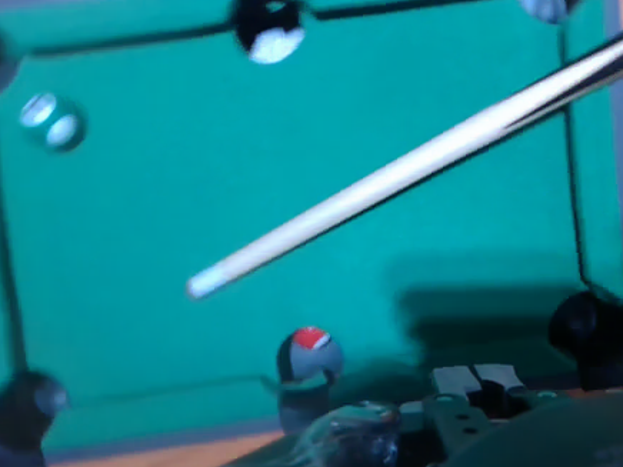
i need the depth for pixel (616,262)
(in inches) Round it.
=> 12 inches
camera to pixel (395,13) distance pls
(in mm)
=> 329 millimetres
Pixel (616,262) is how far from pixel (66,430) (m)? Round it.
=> 0.29 metres
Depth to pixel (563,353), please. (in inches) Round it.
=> 13 inches
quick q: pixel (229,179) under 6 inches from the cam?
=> no
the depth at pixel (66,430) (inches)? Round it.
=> 13 inches
